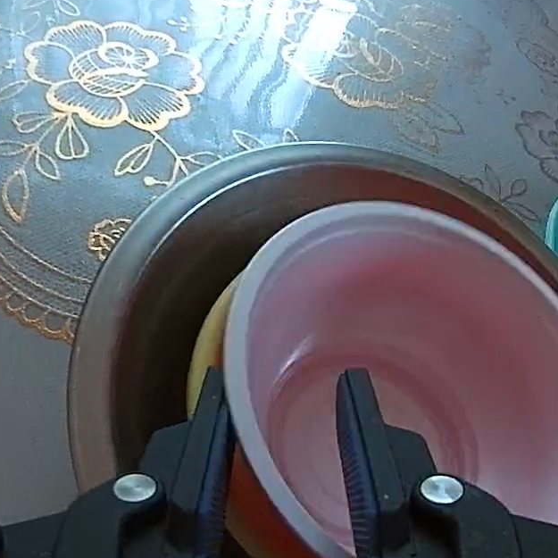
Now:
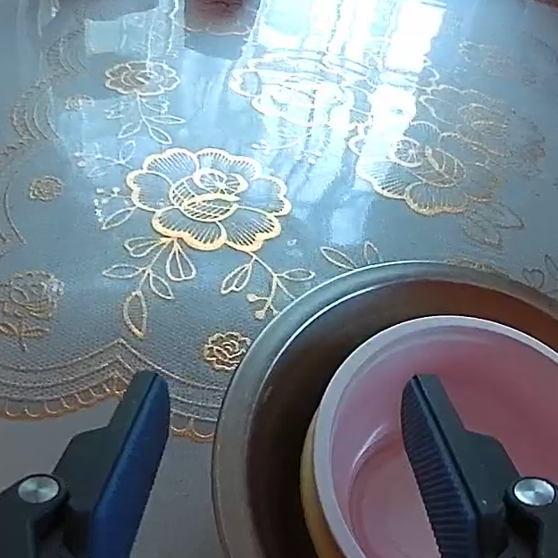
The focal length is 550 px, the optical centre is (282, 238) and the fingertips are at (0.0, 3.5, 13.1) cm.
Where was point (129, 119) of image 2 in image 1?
out of view
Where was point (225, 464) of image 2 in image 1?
[85, 373]
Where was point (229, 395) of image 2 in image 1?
[97, 287]
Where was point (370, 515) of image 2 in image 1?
[291, 444]
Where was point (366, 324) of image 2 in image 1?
[277, 211]
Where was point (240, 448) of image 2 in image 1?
[103, 353]
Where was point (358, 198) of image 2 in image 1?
[282, 84]
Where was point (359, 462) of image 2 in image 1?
[281, 381]
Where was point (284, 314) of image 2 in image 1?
[174, 191]
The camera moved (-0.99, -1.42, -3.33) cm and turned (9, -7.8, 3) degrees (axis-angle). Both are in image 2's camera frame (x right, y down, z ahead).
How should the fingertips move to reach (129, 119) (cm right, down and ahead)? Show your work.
Same point in image 1: out of view, so can't triangulate
Depth: about 34.9 cm
Right of the camera: about -10.1 cm
Down from the camera: about -8.0 cm
Offset = (right, down, depth) - fingertips = (-10.1, -8.0, 34.9) - (0.0, 3.5, 13.1) = (-10.1, -11.5, 21.8) cm
Would the fingertips close on that exact spot? no
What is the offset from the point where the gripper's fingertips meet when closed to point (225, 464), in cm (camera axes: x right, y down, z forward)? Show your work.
Same point in image 1: (85, 373)
Lens distortion: too large to triangulate
Depth: about 14.4 cm
Right of the camera: about -1.6 cm
Down from the camera: about 6.3 cm
Offset = (right, down, depth) - fingertips = (-1.6, 6.3, 14.4) - (0.0, 3.5, 13.1) = (-1.6, 2.8, 1.3) cm
Would the fingertips close on that exact spot? no
